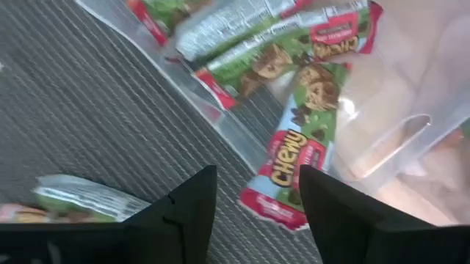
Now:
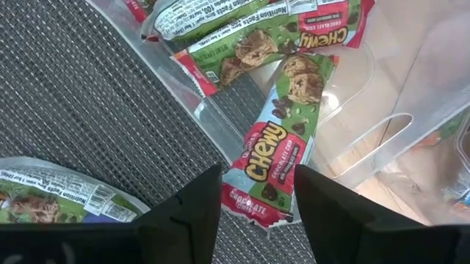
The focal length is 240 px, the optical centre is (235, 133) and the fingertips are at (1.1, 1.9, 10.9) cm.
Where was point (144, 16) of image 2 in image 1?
[165, 40]
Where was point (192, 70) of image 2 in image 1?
[212, 85]
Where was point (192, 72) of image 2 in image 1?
[211, 87]
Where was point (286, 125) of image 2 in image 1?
[306, 132]
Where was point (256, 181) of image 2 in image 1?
[281, 187]
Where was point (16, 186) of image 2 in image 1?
[56, 202]
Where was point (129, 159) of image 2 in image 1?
[156, 173]
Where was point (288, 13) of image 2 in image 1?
[300, 27]
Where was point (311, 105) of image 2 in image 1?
[329, 111]
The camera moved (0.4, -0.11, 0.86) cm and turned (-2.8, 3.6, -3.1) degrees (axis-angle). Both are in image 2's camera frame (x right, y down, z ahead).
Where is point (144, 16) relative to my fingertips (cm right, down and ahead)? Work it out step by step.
Same point in image 1: (165, 40)
Lens distortion: small
Without the rotation = (165, 40) rotated by (2.8, -3.6, 3.1) degrees = (152, 20)
Shift in x = 152 − 144 = 8 px, too small to triangulate
Depth by eye ≈ 15.6 cm
Right of the camera = (x − centre x) × depth ÷ focal length = (144 − 235) × 15.6 ÷ 240 = -5.9 cm
Down from the camera = (y − centre y) × depth ÷ focal length = (16 − 133) × 15.6 ÷ 240 = -7.6 cm
Offset = (right, down, depth) − fingertips = (-5.9, -7.6, 15.6) − (1.1, 1.9, 10.9) = (-7.0, -9.5, 4.7) cm
Would the fingertips close on that exact spot? no
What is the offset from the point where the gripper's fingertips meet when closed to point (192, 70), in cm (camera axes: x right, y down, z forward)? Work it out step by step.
Same point in image 1: (212, 85)
Lens distortion: small
Without the rotation = (212, 85) rotated by (2.8, -3.6, 3.1) degrees = (199, 71)
Shift in x = 199 − 192 = 7 px, too small to triangulate
Depth by eye ≈ 16.8 cm
Right of the camera = (x − centre x) × depth ÷ focal length = (192 − 235) × 16.8 ÷ 240 = -3.0 cm
Down from the camera = (y − centre y) × depth ÷ focal length = (70 − 133) × 16.8 ÷ 240 = -4.4 cm
Offset = (right, down, depth) − fingertips = (-3.0, -4.4, 16.8) − (1.1, 1.9, 10.9) = (-4.1, -6.3, 5.9) cm
Would the fingertips close on that exact spot? no
